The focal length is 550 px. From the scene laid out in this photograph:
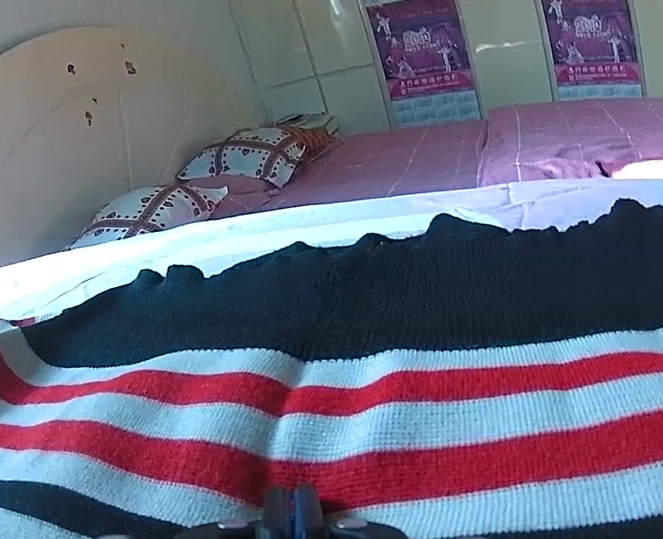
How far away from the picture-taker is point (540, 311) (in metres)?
0.203

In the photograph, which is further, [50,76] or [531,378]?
[50,76]

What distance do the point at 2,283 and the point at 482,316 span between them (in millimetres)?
531

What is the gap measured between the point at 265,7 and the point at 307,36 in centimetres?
25.0

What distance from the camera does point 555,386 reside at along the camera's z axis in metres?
0.161

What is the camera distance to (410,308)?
0.752 feet

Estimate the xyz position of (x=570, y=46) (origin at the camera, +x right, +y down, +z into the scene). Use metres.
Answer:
(1.049, -1.029, 2.176)

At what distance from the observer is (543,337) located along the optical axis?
188mm

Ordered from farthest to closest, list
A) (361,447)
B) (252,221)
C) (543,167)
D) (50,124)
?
(50,124) → (543,167) → (252,221) → (361,447)

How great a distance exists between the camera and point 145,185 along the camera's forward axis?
1.743 meters

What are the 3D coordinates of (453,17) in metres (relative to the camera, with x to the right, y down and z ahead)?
(0.541, -1.140, 2.267)

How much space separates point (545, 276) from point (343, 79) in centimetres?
248.8

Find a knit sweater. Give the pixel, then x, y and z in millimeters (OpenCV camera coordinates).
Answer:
(459, 404), at (40, 41, 165)

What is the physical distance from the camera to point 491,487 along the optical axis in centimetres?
13.3

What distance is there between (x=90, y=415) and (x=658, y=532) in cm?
18.1

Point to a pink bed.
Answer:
[534,144]

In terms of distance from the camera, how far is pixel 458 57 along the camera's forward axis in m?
2.351

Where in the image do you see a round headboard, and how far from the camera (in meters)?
(51, 129), 1.382 meters

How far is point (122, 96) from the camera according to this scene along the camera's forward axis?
1671 mm

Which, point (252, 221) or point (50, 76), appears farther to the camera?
point (50, 76)
